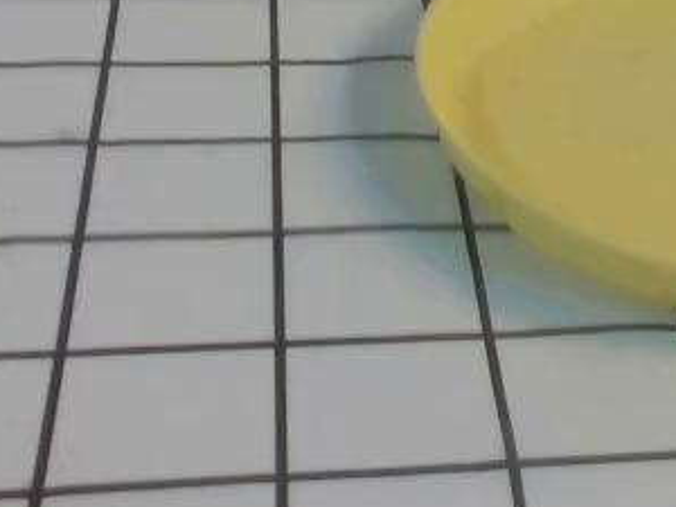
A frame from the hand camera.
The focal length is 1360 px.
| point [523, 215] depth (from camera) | 313 millimetres |
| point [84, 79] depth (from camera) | 387 millimetres |
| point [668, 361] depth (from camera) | 299 millimetres |
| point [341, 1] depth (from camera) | 420 millimetres |
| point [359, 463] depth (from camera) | 279 millimetres |
